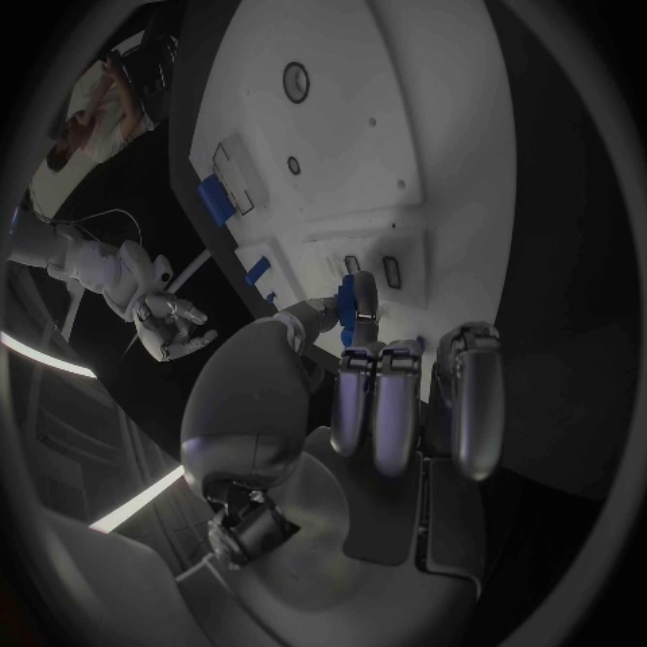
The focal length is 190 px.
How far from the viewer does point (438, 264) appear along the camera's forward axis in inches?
4.20

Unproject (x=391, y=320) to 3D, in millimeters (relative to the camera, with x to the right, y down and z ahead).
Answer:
(65, -4, 177)

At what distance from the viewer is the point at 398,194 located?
3.49 inches

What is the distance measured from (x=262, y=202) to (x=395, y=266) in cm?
14.9

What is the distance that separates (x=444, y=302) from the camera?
0.396 ft

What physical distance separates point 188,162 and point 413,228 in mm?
406

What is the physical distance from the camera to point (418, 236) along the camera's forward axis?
0.319 feet

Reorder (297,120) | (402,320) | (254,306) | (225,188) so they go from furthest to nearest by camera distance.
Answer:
1. (254,306)
2. (225,188)
3. (402,320)
4. (297,120)

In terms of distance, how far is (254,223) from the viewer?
8.95 inches

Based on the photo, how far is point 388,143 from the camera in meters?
0.073

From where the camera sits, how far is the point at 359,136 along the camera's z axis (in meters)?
0.079

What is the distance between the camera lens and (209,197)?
19.9cm

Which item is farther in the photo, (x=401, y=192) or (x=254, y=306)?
(x=254, y=306)

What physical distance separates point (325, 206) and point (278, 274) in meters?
0.140

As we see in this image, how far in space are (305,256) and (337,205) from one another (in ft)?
0.254

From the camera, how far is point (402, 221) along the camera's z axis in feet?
0.349

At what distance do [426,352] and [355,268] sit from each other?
9.9 centimetres

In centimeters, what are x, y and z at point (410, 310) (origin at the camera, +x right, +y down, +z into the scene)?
(7.3, -1.1, 15.1)

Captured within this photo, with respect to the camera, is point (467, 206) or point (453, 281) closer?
point (467, 206)

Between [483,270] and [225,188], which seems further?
[225,188]

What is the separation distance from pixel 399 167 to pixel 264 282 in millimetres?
268

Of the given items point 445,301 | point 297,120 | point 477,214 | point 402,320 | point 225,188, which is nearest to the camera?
point 477,214

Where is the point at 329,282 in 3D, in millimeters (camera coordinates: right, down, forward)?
(3, -37, 192)
